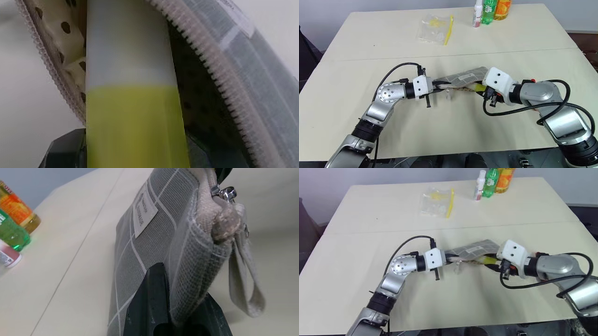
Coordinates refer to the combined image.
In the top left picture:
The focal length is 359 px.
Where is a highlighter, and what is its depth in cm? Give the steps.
Pixel: (131, 122)
Edge pixels: (86, 100), (180, 97)
Span in the image = sqrt((180 - 86)^2 + (100 - 97)^2) = 94 px
True span: about 2.4 cm
Distance = focal length * true span / span in the image = 359 * 2.4 / 94 = 9.2 cm
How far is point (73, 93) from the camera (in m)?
0.11
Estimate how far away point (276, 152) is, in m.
0.08
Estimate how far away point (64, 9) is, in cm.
10.5
